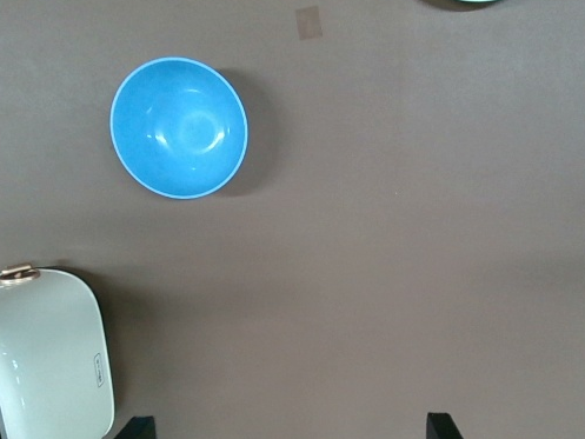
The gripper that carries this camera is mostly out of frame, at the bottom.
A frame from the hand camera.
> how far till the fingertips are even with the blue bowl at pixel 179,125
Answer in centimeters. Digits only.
34.6
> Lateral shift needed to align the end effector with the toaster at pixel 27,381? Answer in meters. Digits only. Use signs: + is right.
-0.262
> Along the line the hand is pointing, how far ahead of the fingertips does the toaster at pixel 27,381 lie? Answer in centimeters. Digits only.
24.5
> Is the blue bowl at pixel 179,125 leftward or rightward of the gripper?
left
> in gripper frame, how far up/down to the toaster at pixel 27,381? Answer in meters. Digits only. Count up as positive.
-0.080
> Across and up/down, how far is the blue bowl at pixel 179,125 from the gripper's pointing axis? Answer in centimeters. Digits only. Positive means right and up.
[-14.6, 16.9]
